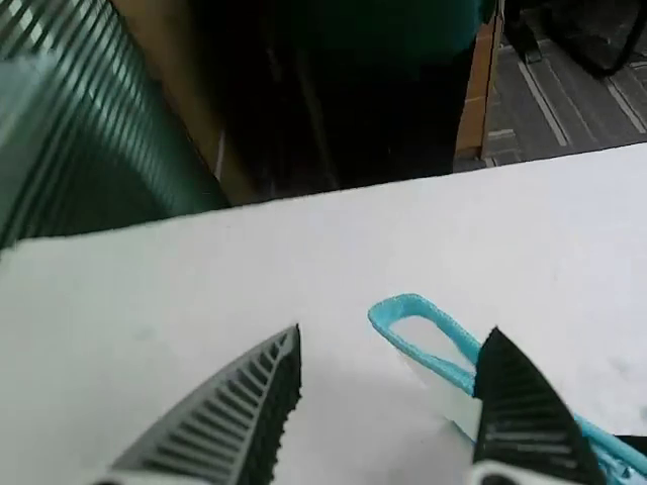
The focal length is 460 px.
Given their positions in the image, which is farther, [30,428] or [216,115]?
[216,115]

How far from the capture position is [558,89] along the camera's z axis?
5.300 ft

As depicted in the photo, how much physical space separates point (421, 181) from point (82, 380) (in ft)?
1.406

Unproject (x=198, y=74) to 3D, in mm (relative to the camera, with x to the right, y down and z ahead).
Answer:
(-366, -492, 1348)

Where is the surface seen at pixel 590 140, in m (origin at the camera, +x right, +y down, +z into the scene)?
(0.851, -0.320, 1.458)

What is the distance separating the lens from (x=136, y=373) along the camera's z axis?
47.9 centimetres

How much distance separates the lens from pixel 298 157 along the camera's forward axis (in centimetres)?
178.8

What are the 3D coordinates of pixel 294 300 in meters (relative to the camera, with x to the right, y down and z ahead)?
(-0.029, 0.061, 0.473)

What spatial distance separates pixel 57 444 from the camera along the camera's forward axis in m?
0.461

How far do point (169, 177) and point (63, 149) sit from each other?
32.5 cm

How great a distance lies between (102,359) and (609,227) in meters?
0.531

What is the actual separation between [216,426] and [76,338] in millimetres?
506

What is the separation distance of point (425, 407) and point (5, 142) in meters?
0.764

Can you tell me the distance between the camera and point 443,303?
1.407ft

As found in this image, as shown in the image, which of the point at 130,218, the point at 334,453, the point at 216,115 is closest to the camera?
the point at 334,453

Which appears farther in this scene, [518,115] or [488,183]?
[518,115]

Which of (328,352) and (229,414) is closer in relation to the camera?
(229,414)

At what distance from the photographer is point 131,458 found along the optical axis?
0.087 meters

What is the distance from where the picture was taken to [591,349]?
1.228 feet

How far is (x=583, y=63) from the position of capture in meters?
1.653

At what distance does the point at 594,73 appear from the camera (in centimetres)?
161.2

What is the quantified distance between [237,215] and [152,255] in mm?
115

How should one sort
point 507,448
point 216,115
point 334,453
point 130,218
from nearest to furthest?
1. point 507,448
2. point 334,453
3. point 130,218
4. point 216,115
